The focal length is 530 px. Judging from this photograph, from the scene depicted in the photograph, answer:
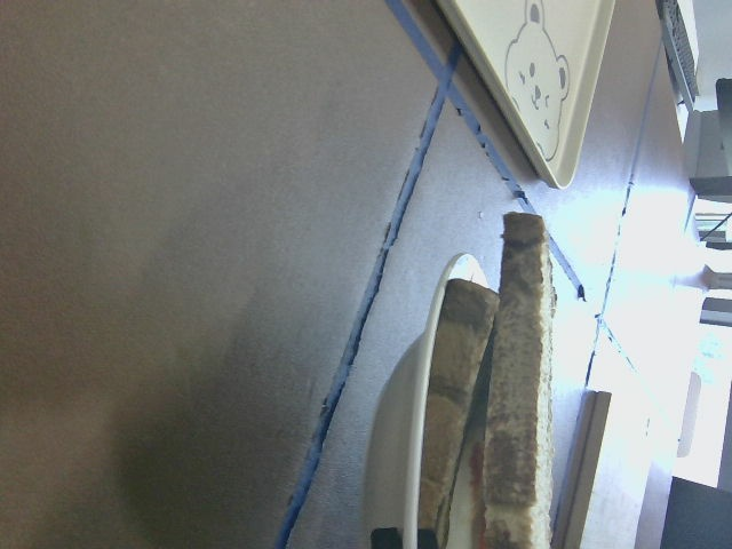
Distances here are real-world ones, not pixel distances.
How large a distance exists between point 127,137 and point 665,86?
2.595 ft

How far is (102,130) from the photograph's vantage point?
0.503 feet

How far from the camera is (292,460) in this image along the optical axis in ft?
0.74

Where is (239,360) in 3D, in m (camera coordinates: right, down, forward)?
(-0.048, 0.031, 0.200)

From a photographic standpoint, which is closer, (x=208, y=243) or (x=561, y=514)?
(x=208, y=243)

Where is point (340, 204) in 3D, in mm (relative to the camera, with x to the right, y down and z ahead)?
(-12, -33, 236)

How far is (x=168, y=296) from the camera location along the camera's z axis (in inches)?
6.87

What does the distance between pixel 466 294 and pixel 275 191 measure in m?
0.08

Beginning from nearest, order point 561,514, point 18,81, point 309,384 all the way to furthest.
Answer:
point 18,81 → point 309,384 → point 561,514

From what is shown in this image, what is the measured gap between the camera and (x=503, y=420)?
6.05 inches

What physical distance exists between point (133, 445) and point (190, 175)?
8.9 cm

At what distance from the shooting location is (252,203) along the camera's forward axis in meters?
0.20

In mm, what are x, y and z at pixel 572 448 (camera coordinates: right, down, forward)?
(211, 175, 544)

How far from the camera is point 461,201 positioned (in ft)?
1.05

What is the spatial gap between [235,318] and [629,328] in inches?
25.13

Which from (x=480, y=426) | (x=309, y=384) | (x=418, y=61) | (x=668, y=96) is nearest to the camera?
(x=480, y=426)

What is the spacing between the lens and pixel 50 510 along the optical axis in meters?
0.15

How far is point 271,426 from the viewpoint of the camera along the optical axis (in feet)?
0.70

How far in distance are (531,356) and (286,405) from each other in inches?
4.20

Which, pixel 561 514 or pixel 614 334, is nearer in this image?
pixel 561 514

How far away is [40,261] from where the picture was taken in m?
0.14

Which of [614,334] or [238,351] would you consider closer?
[238,351]

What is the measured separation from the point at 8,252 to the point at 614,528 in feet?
2.46
